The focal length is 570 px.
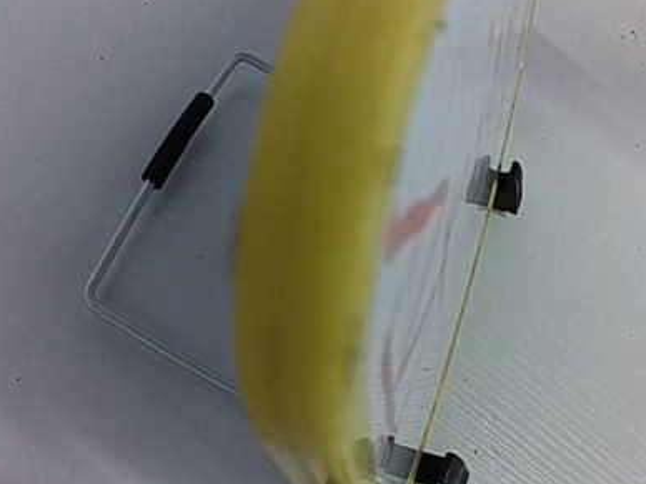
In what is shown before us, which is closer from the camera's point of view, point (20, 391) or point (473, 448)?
point (20, 391)

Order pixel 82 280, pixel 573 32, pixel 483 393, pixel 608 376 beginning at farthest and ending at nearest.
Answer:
1. pixel 573 32
2. pixel 608 376
3. pixel 483 393
4. pixel 82 280

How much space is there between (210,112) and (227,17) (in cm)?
7.5

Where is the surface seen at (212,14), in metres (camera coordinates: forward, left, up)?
(0.311, 0.067, 0.133)

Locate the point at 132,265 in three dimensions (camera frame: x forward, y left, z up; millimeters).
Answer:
(232, 81, -10)

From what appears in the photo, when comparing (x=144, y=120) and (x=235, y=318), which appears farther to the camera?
(x=144, y=120)

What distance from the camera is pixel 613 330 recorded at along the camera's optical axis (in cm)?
28.7

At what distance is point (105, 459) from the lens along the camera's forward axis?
0.635ft

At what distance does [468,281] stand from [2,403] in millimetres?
218

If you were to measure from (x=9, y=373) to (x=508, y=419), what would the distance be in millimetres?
217

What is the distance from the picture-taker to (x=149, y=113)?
0.267 metres

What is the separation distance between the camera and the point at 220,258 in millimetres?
244

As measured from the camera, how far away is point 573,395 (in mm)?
261

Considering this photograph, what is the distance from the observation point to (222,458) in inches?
8.12

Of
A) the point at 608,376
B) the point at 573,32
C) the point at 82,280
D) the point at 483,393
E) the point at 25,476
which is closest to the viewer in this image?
the point at 25,476

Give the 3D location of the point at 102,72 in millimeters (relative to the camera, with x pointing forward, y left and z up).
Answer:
(271, 116, 87)

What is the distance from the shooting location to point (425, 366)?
0.246m

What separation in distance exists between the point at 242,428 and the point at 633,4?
21.84 inches

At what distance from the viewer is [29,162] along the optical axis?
0.782 feet

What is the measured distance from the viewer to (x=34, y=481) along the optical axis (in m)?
0.182

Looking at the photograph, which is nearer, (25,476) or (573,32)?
(25,476)

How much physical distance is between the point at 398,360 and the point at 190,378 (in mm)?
89

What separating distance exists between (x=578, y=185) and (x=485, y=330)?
13.3cm
